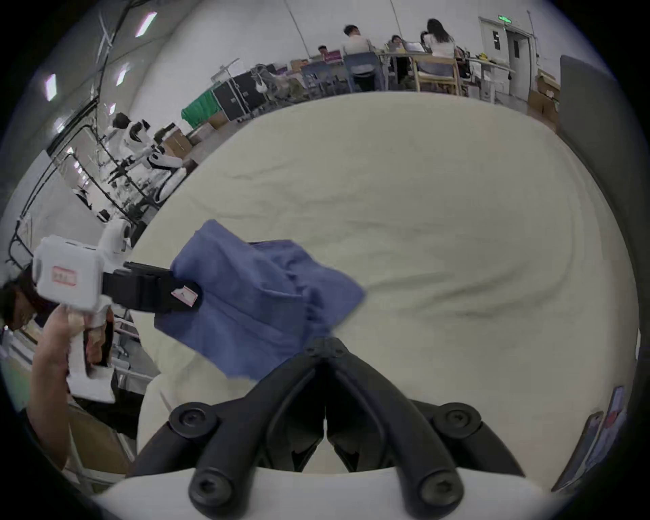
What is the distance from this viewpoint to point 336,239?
303mm

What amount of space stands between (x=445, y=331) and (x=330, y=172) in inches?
15.00

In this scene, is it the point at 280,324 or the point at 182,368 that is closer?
the point at 280,324

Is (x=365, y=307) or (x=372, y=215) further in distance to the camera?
(x=372, y=215)

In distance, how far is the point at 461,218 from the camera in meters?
0.258

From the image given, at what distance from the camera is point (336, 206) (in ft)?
1.125

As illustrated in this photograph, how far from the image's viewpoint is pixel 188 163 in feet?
5.978

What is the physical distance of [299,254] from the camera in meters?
0.290

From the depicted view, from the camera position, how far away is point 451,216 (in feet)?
0.867

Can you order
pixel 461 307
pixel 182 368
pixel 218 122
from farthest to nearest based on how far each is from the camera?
pixel 218 122 > pixel 182 368 > pixel 461 307

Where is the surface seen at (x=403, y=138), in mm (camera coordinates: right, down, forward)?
(210, -326, 423)

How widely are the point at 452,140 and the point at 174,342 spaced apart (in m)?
0.818

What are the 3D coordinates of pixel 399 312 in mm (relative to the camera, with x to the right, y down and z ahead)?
(92, 64, 220)

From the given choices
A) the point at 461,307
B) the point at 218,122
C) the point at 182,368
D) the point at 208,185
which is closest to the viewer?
the point at 461,307

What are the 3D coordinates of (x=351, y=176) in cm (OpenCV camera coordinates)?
(5.7, -17.7, 38.0)

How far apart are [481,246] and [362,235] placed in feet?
0.622

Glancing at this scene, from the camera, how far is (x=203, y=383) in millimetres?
235

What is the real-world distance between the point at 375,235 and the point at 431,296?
0.123 meters

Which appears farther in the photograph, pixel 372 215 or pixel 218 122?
pixel 218 122

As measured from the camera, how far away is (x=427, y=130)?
42.5 centimetres

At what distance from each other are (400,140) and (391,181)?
194 millimetres

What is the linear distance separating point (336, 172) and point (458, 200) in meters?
0.262

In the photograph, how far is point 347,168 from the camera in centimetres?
40.1
